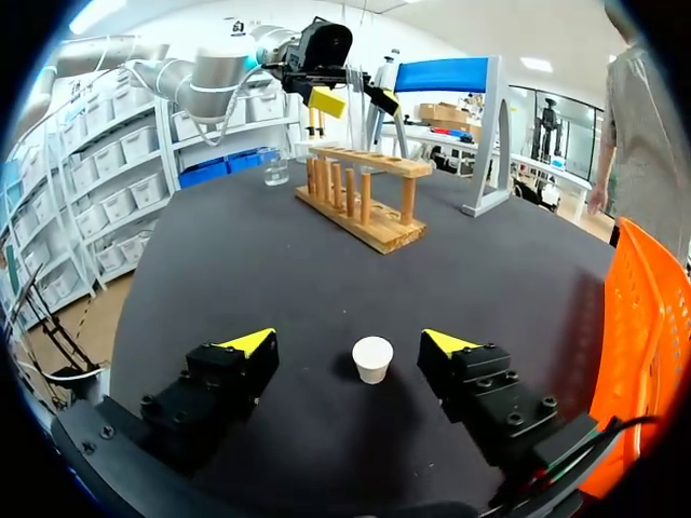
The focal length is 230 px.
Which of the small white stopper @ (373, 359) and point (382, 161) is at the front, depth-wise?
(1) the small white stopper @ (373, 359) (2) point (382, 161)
1
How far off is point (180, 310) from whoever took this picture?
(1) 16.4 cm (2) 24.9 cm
1
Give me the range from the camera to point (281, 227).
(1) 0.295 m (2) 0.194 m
1
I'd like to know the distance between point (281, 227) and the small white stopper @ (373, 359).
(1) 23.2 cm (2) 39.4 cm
1
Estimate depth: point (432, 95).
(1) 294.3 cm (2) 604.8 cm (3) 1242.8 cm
1
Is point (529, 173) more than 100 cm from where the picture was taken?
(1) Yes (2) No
1
